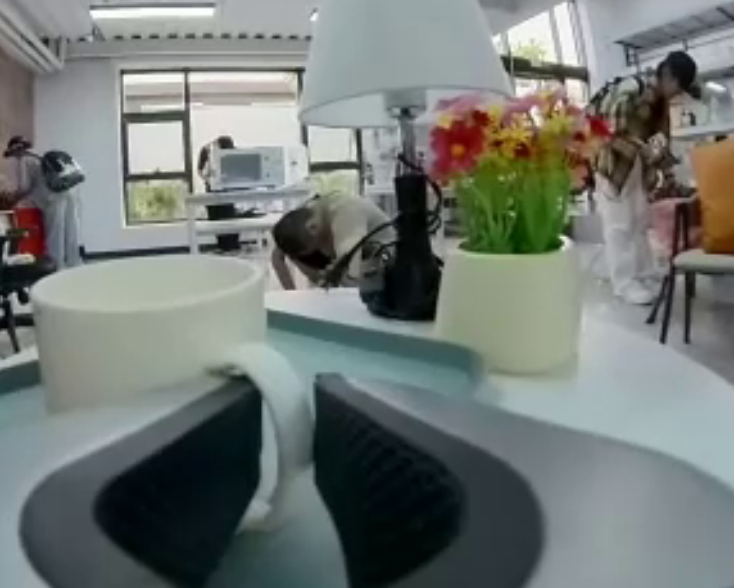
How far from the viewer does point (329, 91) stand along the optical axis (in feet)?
0.949

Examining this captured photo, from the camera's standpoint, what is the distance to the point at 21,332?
1.901 m

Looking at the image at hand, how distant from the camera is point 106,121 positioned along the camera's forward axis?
3.718 metres

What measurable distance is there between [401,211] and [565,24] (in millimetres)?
8398

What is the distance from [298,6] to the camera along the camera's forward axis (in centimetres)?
341.6

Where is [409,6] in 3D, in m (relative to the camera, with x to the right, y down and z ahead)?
(0.045, -0.226, 0.261)

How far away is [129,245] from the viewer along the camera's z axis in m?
4.343

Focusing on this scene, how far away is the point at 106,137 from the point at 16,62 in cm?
144.4

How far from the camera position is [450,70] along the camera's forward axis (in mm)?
266

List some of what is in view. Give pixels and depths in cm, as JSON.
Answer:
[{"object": "lamp", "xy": [399, 42], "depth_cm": 26.2}]

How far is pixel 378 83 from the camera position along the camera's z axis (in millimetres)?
268

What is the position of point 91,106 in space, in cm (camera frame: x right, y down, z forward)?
(-335.0, -217.0, 356.9)

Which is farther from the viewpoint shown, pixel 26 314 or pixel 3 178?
pixel 3 178

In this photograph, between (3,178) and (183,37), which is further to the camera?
(183,37)

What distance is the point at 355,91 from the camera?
275mm

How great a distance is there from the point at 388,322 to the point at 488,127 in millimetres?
202

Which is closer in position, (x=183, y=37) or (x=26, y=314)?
(x=26, y=314)

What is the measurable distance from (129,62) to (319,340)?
16.888 feet
